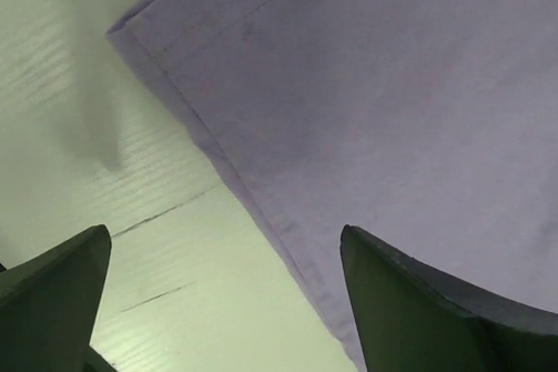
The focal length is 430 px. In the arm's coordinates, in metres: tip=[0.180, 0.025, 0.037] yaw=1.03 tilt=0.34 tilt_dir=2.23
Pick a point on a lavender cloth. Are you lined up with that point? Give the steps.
Lavender cloth: at (369, 69)
Spot straight below the gripper: (212, 191)
Gap right in the image ≈ 0.058 m
Gap up in the image ≈ 0.048 m
Image right, in the arm's axes = (cos(yaw), sin(yaw)) = (cos(1.03), sin(1.03)) = (0.515, 0.857)
Image up, in the arm's axes = (-sin(yaw), cos(yaw)) = (-0.857, 0.515)
Move = gap right × image right + gap up × image up = 0.058 × (0.515, 0.857) + 0.048 × (-0.857, 0.515) = (-0.011, 0.074) m
New position = tip + move = (0.180, 0.025) + (-0.011, 0.074) = (0.169, 0.099) m
Distance to move = √((-0.011)² + 0.074²) = 0.075 m
Lined up (within 0.02 m)? 0.075 ≥ 0.02, so no
